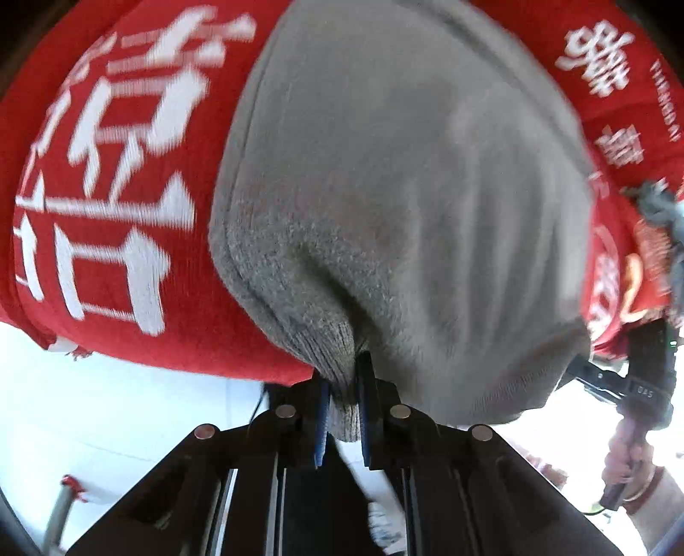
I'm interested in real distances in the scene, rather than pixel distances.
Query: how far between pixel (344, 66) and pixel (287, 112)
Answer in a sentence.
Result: The 3D distance between pixel (344, 66) and pixel (287, 112) comes to 43 millimetres.
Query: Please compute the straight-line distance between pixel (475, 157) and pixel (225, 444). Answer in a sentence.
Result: Between pixel (475, 157) and pixel (225, 444), the distance is 193 millimetres.
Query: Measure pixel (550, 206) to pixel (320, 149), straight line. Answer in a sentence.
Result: Measured in 3D, the distance from pixel (550, 206) to pixel (320, 149) is 178 millimetres.
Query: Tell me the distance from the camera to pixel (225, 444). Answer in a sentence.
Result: Looking through the camera, pixel (225, 444) is about 67 millimetres away.
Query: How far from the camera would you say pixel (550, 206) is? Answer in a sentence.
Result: Pixel (550, 206) is at a depth of 151 millimetres.
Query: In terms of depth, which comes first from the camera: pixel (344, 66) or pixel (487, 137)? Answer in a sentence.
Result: Of pixel (487, 137) and pixel (344, 66), the one nearer the lens is pixel (344, 66).
